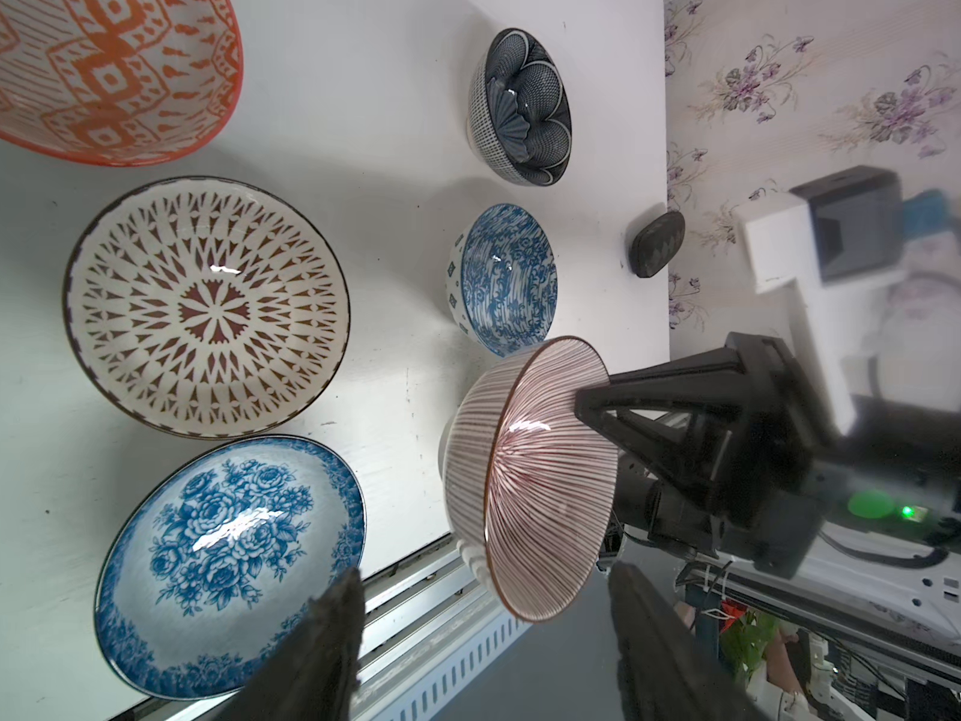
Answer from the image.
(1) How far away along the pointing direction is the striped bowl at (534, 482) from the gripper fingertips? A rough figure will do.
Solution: about 4 inches
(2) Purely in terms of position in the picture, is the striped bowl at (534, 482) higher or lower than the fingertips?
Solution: higher
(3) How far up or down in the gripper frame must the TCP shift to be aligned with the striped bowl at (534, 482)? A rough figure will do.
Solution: 3 inches down
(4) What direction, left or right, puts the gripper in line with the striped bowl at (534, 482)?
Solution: right
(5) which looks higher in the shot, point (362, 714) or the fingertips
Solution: the fingertips
